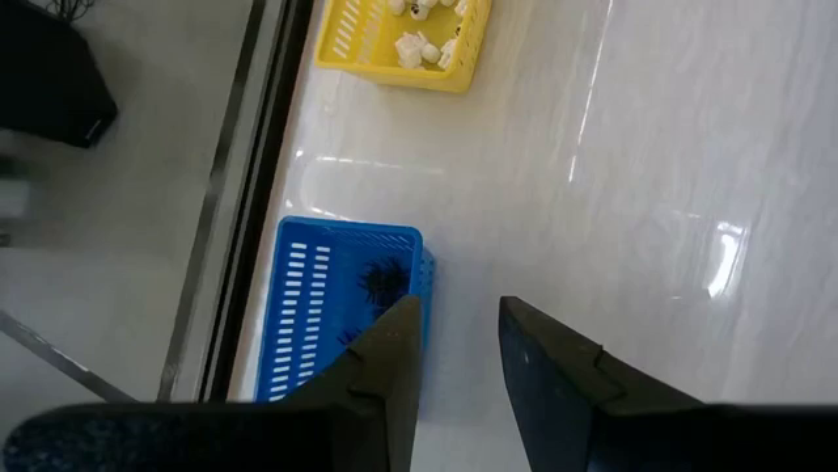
[request] left or right of the gripper, the blue basket at pixel (327, 308)?
[reply] left
[request] fingertips to the blue basket at pixel (327, 308), forward component along the tool axis only in meters?
[reply] 0.204 m
